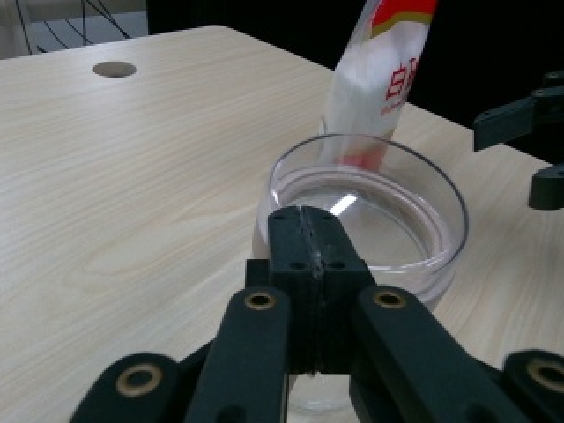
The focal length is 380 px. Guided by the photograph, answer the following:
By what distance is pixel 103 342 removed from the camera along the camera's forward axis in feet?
0.634

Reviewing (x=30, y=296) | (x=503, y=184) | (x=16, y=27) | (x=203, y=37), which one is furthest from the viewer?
(x=16, y=27)

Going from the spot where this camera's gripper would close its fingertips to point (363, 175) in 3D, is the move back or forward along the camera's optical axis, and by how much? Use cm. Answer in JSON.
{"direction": "forward", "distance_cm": 6.1}

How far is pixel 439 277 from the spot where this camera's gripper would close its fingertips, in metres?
0.044

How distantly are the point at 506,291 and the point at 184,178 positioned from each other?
0.830ft

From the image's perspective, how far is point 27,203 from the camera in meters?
0.258

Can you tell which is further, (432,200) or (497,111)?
(497,111)

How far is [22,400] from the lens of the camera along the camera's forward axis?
0.167 metres

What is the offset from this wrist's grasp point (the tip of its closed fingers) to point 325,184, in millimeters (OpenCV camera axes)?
(13, -20, 58)

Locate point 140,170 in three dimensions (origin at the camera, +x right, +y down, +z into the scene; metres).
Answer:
(-0.115, -0.034, 0.307)

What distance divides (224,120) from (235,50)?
0.713ft

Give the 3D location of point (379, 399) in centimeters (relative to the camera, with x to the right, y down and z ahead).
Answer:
(1.8, 3.4, 6.9)

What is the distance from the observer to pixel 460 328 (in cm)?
24.0

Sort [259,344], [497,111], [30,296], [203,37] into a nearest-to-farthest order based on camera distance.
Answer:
[259,344] < [30,296] < [497,111] < [203,37]

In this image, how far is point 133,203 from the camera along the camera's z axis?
0.276 meters

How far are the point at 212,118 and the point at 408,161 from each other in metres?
0.266

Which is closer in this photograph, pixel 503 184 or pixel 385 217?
pixel 385 217

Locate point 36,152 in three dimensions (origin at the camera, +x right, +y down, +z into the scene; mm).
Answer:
(-199, -48, 301)

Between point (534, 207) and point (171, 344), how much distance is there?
207 millimetres

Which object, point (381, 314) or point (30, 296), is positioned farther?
point (30, 296)

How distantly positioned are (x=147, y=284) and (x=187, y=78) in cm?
30.8

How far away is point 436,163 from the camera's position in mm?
390

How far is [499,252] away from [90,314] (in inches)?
11.49

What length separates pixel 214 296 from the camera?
0.227 m

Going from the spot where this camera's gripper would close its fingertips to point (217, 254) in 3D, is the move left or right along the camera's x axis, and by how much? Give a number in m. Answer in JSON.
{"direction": "left", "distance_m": 0.049}

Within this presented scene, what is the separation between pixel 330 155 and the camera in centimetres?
16.9

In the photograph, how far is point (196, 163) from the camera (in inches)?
12.86
